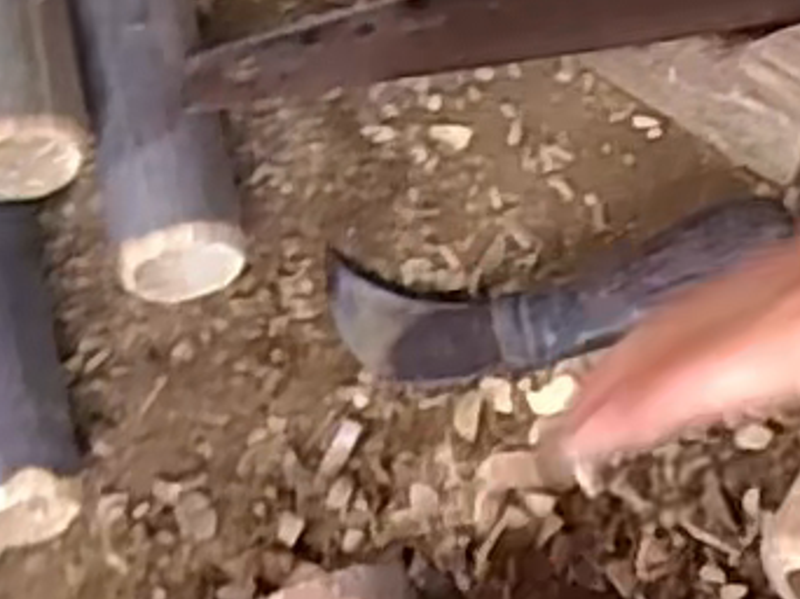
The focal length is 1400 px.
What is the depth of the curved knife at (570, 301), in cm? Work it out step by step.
Edge pixels: (327, 295), (792, 231)
Actual size across the view ≈ 22.1 cm
Apparent size = √((792 − 327)² + (295 − 231)²) = 469 px
Distance from the camera = focal length × actual size ÷ apparent size = 1400 × 22.1 ÷ 469 = 66.0 cm
